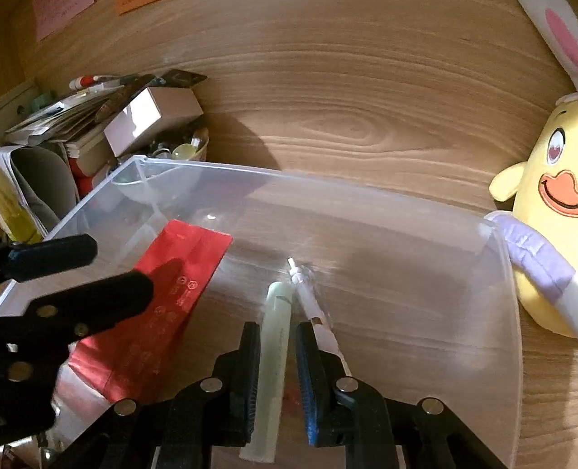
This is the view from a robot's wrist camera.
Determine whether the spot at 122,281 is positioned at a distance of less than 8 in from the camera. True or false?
True

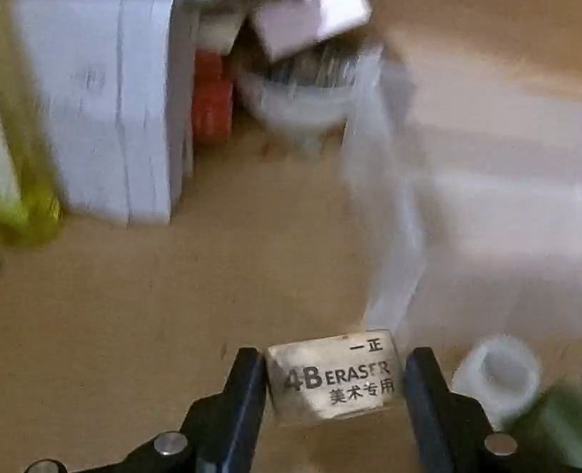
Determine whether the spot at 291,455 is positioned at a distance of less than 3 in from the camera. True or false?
False

